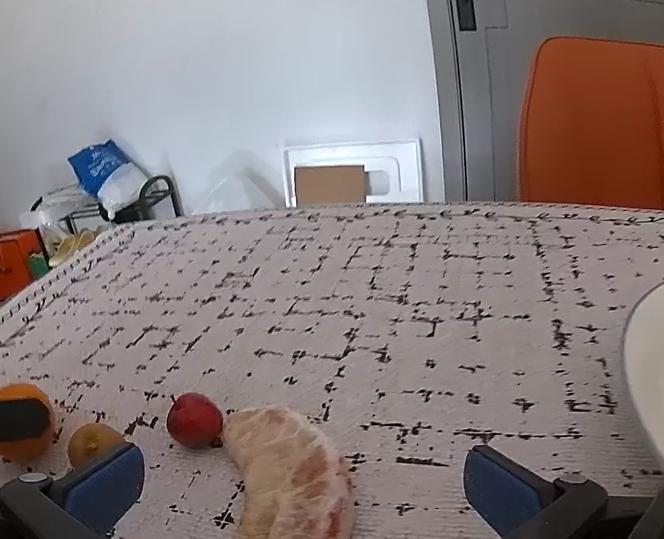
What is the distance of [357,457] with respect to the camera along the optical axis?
19.7cm

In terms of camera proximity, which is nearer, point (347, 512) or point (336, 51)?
point (347, 512)

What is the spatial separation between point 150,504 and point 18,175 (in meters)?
2.409

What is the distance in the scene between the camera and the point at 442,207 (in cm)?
44.5

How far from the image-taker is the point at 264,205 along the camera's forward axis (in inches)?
65.74

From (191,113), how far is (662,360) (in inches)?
71.70

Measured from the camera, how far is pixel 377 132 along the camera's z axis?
164.5 centimetres

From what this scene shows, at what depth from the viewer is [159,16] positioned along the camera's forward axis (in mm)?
1618

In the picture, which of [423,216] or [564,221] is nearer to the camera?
[564,221]

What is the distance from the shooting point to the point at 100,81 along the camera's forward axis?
5.830 feet

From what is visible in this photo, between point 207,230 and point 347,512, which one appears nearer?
point 347,512

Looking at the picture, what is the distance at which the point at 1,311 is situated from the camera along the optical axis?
38.0cm

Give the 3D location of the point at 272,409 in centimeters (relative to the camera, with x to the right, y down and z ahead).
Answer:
(-2.5, 5.8, 20.6)

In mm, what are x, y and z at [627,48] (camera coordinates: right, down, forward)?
(433, -335, 602)

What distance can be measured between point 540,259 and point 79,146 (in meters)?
2.074

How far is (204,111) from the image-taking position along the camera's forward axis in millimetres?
1755

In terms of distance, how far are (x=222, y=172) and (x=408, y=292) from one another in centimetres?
163.9
